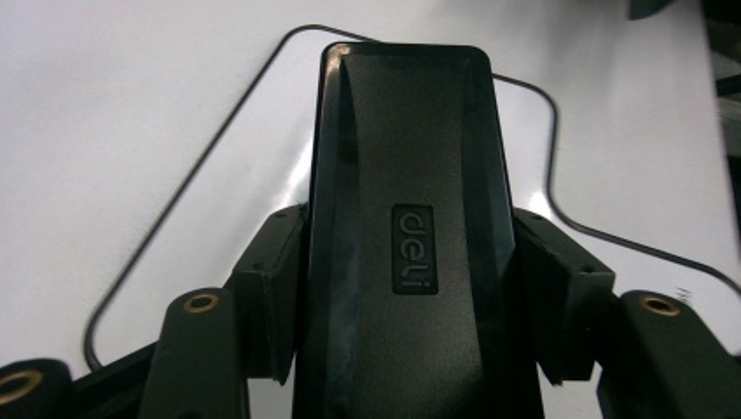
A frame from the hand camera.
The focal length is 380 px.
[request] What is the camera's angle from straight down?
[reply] About 28 deg.
